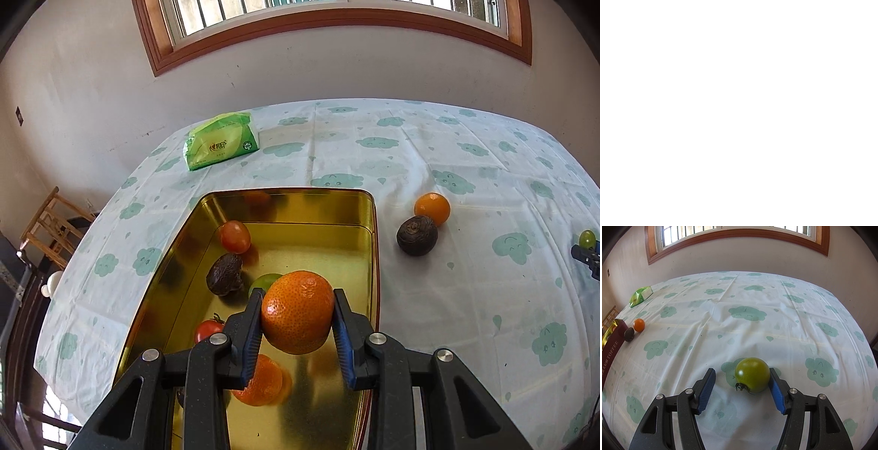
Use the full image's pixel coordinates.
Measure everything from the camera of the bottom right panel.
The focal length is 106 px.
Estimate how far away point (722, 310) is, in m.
0.211
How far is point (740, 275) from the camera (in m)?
0.388
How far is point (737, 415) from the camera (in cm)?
9.3
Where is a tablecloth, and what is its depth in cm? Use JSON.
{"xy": [774, 333], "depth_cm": 16.8}
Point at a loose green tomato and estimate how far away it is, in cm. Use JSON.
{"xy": [752, 374], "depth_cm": 9.7}
